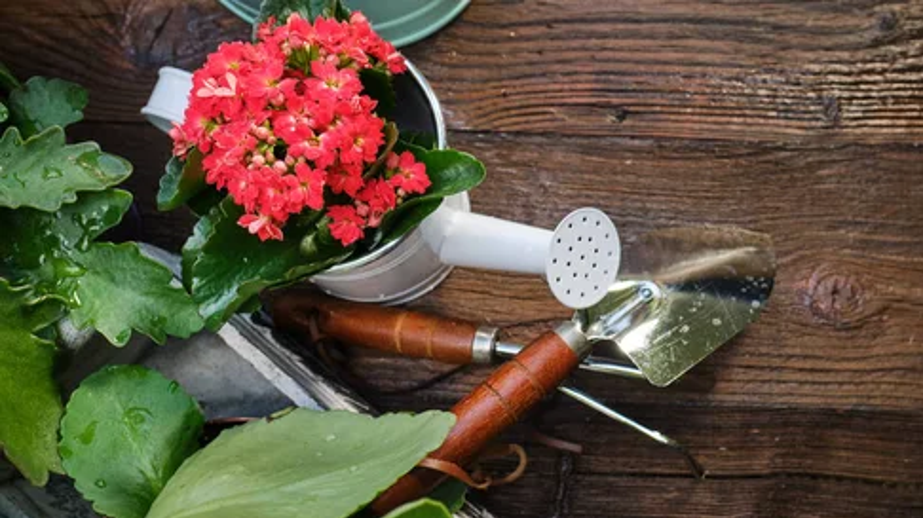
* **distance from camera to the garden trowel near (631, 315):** 0.92 m
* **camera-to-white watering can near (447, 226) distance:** 0.88 m
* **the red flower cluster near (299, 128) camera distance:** 0.78 m
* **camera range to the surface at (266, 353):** 0.89 m
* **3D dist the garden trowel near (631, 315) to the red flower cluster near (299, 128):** 0.22 m
